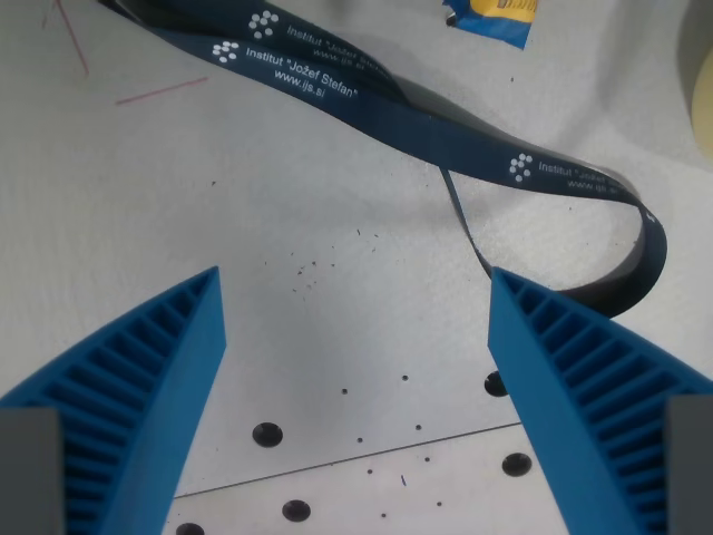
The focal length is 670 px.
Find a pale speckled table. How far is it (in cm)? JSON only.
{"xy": [334, 334], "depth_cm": 37.6}
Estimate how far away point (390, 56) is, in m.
0.312
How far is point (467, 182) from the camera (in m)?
0.340
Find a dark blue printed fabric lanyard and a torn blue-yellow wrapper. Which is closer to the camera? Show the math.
Dark blue printed fabric lanyard: at (446, 117), depth: about 32.4 cm
Torn blue-yellow wrapper: at (490, 17), depth: about 28.9 cm
Compare the depths: 28.9 < 32.4
Closer to the camera: torn blue-yellow wrapper
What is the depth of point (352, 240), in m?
0.352
